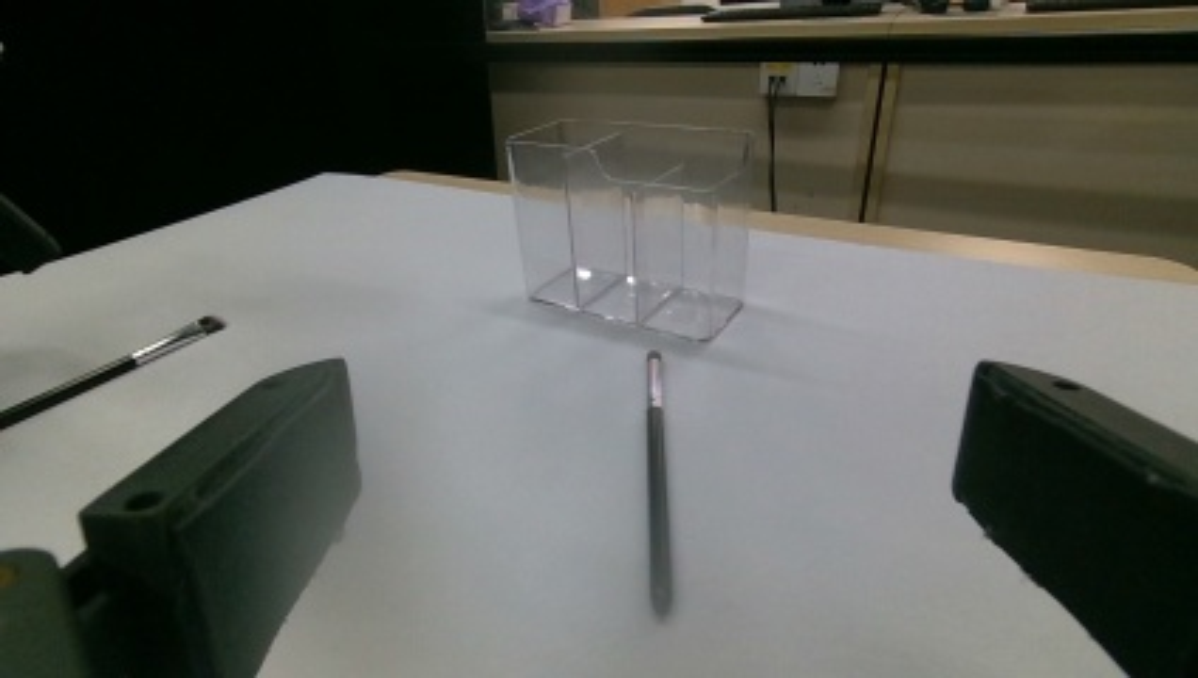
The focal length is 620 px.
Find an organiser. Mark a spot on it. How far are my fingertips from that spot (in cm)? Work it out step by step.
Where the fingertips would meet: at (646, 373), depth ~ 11.2 cm
Organiser: at (631, 230), depth ~ 32.1 cm
Forward = object depth - fingertip depth = 32.1 - 11.2 = 20.9 cm
Right of the fingertips ~ 0.9 cm
Down from the fingertips ~ -6.2 cm
Distance = sqrt(forward**2 + right**2 + down**2) = sqrt(20.9**2 + 0.9**2 + (-6.2)**2) = 21.8 cm
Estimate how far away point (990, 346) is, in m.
0.309
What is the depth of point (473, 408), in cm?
29.3
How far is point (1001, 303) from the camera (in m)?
0.347
